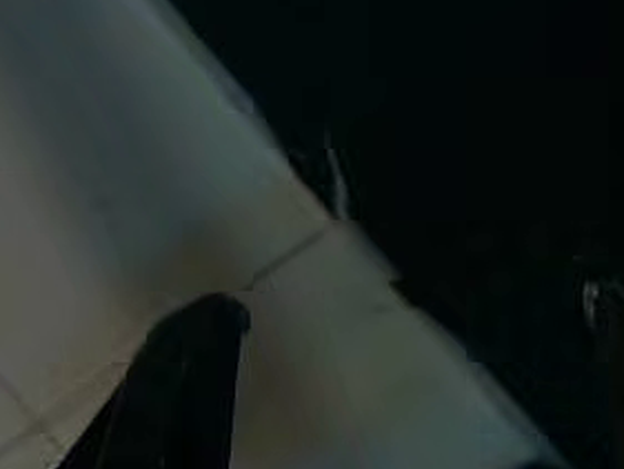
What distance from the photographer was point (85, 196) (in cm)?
85.4

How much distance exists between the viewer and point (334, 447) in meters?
0.849

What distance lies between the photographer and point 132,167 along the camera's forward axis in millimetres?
821

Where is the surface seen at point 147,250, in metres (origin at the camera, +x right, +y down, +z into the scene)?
(-0.152, 0.014, 0.849)

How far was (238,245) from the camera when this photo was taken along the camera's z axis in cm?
79.0

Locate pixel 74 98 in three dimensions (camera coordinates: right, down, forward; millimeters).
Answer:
(-215, -123, 820)

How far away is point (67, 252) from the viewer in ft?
2.886

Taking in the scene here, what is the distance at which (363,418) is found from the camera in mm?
820

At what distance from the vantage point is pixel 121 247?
2.817ft

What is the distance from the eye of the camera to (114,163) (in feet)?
2.718

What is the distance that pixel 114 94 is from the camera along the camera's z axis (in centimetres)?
79.6
